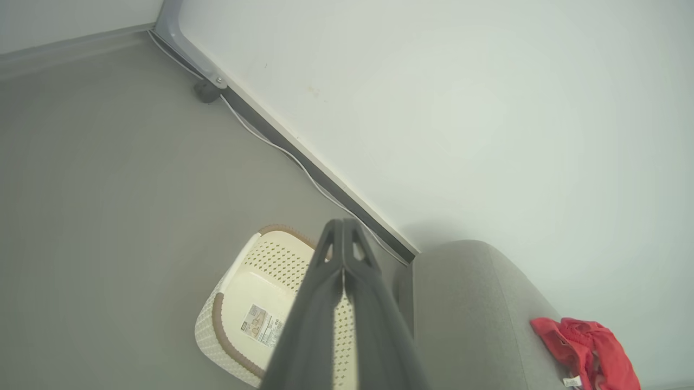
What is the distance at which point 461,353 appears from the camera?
1.822 ft

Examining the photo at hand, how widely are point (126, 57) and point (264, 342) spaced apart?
29.44 inches

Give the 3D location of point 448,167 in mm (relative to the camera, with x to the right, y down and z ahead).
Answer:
(297, -115, 791)

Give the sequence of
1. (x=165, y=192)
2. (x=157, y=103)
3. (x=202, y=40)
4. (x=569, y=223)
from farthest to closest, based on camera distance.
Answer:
1. (x=569, y=223)
2. (x=202, y=40)
3. (x=157, y=103)
4. (x=165, y=192)

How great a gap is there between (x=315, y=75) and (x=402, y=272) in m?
0.730

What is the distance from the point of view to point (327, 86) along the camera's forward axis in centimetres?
71.3

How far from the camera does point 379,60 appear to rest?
0.648m

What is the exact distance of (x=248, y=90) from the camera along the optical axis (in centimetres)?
76.5

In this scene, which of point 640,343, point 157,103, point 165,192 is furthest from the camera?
point 640,343

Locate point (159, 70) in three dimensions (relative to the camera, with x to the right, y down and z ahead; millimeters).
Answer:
(-498, -357, 670)

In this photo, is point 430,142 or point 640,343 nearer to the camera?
point 430,142

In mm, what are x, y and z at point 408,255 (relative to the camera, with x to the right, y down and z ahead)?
(236, 195, 1053)

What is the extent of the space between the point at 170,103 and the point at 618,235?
1.336m

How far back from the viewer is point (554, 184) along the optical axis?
2.460ft

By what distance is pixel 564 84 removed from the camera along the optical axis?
23.37 inches

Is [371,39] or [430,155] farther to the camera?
[430,155]

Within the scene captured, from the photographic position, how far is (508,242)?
0.922m

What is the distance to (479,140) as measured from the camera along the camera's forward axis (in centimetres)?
72.0

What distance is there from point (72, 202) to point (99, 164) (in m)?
0.091

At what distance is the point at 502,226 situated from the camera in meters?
0.882

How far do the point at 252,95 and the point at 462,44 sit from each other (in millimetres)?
571

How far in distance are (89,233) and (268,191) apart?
391 mm

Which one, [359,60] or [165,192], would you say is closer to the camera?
[165,192]
